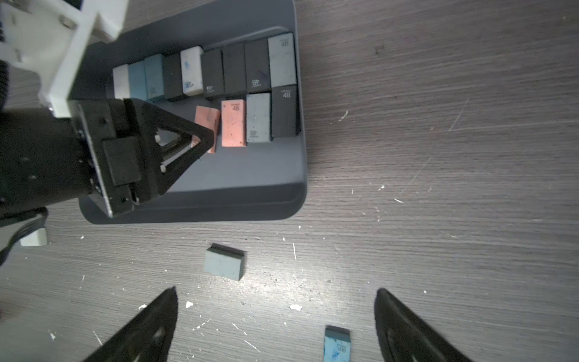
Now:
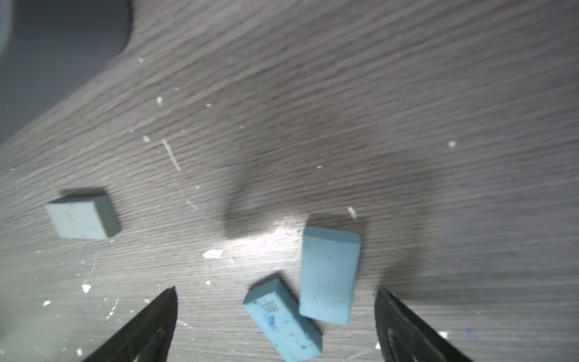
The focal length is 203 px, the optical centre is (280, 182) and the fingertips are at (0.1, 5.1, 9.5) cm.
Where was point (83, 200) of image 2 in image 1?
[234, 256]
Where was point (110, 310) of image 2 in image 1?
[198, 325]
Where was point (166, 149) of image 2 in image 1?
[293, 247]
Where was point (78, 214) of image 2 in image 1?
[227, 263]
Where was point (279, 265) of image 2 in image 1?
[334, 324]
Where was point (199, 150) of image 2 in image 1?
[311, 254]
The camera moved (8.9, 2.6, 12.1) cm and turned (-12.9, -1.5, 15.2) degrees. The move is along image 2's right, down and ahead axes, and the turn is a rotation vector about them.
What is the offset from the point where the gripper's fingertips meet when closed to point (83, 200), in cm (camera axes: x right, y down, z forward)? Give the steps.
Match in image 1: (234, 256)
Lens distortion: small
With the camera's turn undone = (234, 256) rotated by (12.9, 1.5, -15.2) degrees = (256, 216)
Disparity in x = 256 - 83 = 173 px
Pixels from centre = 256 - 280 = -24 px
Depth = (focal length * move right - pixels from centre * move ahead) / disparity = (203 * 8.9 - (-24) * 12.1) / 173 = (1806.7 - (-290.4)) / 173 = 2097.1 / 173 = 12.1 cm
Right of the camera = (x - centre x) * depth / focal length = (83 - 280) * 12.1 / 203 = -11.7 cm
Down from the camera = (y - centre y) * depth / focal length = (200 - 182) * 12.1 / 203 = 1.1 cm
Offset = (right, down, depth) - fingertips = (-11.7, 1.1, 12.1) - (0.1, 5.1, 9.5) = (-11.8, -4.0, 2.6) cm
Between the fingers? no
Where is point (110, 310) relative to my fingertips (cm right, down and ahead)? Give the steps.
Match in image 1: (198, 325)
Lens distortion: small
With the camera's turn undone = (198, 325) rotated by (12.9, 1.5, -15.2) degrees = (243, 278)
Disparity in x = 243 - 110 = 133 px
Pixels from centre = 243 - 280 = -37 px
Depth = (focal length * move right - pixels from centre * move ahead) / disparity = (203 * 8.9 - (-37) * 12.1) / 133 = (1806.7 - (-447.7)) / 133 = 2254.4 / 133 = 17.0 cm
Right of the camera ≈ -14.3 cm
Down from the camera ≈ 10.1 cm
Offset = (right, down, depth) - fingertips = (-14.3, 10.1, 17.0) - (0.1, 5.1, 9.5) = (-14.4, 5.0, 7.5) cm
Between the fingers? no
